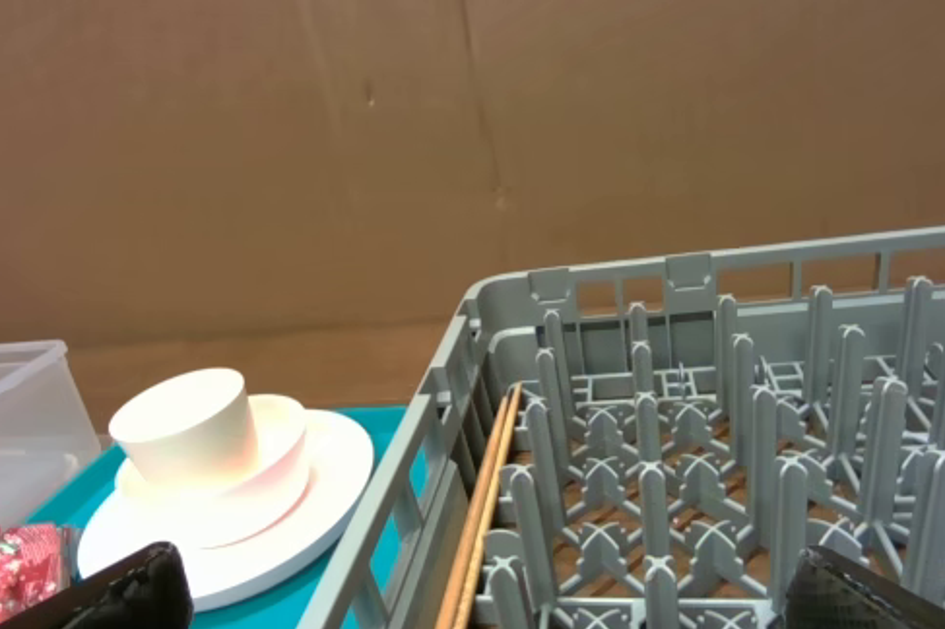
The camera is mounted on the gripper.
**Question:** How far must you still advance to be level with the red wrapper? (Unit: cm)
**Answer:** Close to 21.1 cm.

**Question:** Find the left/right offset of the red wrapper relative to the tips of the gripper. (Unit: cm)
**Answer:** My estimate is 28.5 cm left.

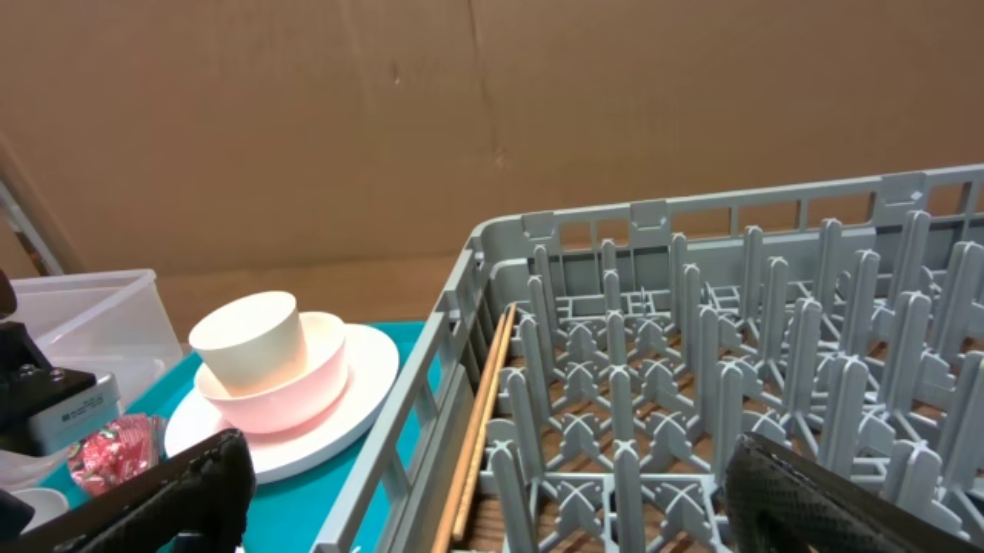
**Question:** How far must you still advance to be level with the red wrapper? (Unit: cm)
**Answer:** Close to 21.1 cm.

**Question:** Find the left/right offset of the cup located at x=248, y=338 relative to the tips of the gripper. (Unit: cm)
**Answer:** My estimate is 17.2 cm left.

